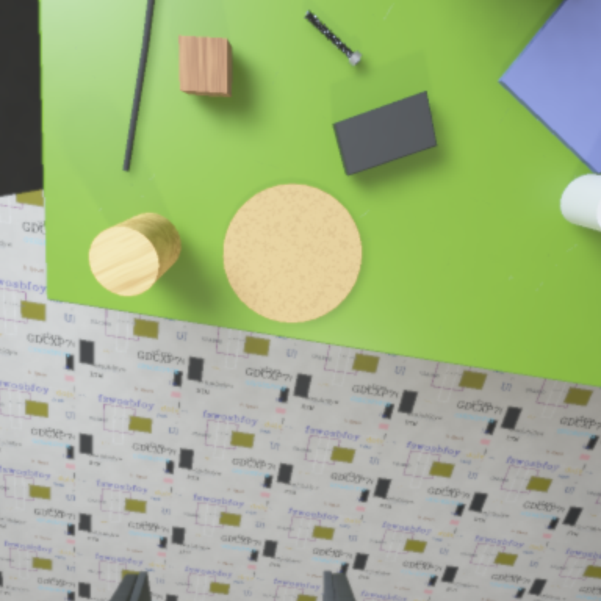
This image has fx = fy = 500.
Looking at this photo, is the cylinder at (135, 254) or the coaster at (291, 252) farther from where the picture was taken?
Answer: the coaster
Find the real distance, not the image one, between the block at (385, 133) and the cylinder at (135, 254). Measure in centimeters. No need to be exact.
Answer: 17 cm
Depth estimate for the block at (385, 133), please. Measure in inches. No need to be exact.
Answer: 13 in
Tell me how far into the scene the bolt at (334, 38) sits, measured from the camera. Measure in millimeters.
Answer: 330 mm
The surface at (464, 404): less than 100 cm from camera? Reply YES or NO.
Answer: NO
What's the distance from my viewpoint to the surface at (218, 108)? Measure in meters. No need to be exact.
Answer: 0.35 m
